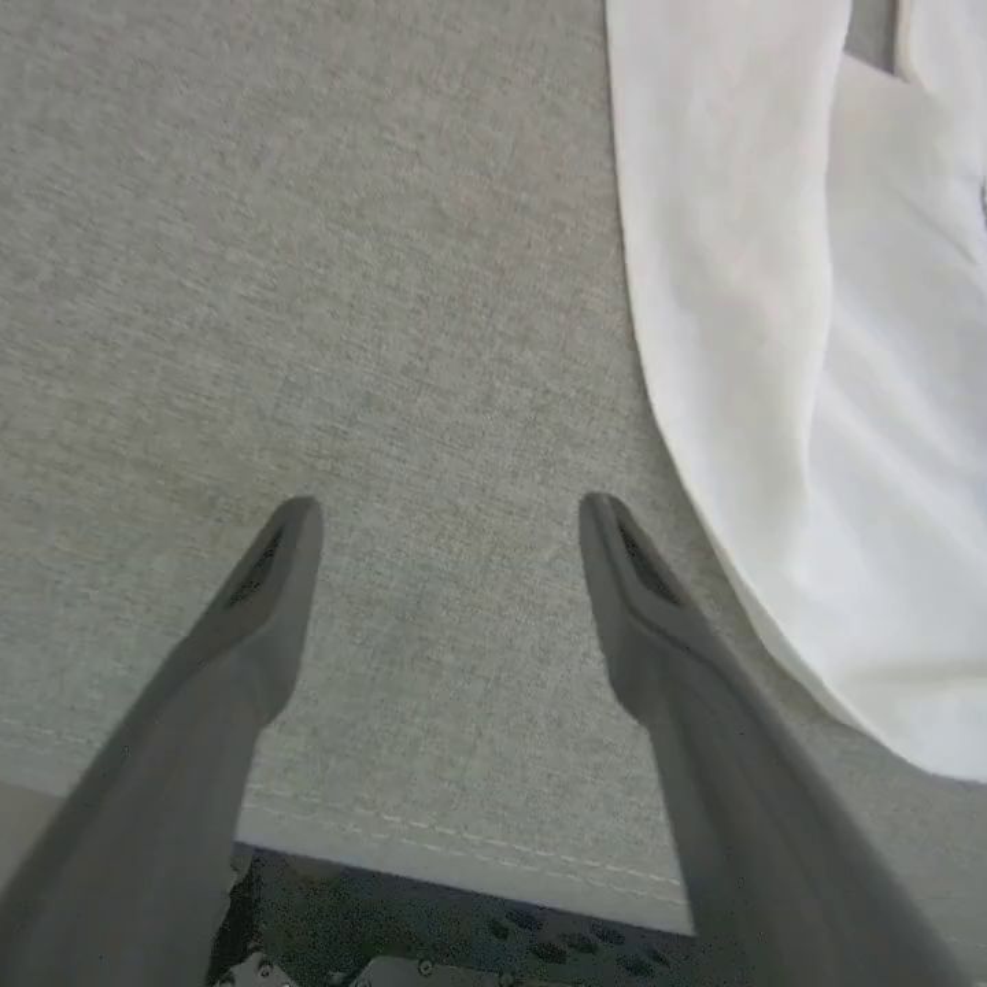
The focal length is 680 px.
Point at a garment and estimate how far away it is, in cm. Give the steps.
Location: (936, 310)
Edge pixels: (958, 99), (958, 776)
Span in pixels = 776 - 99 = 677 px
True span ≈ 18.2 cm
Depth = focal length × true span / span in pixels = 680 × 18.2 / 677 = 18.3 cm
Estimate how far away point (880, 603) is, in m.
0.165
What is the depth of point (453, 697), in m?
0.149
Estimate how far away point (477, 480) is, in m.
0.150
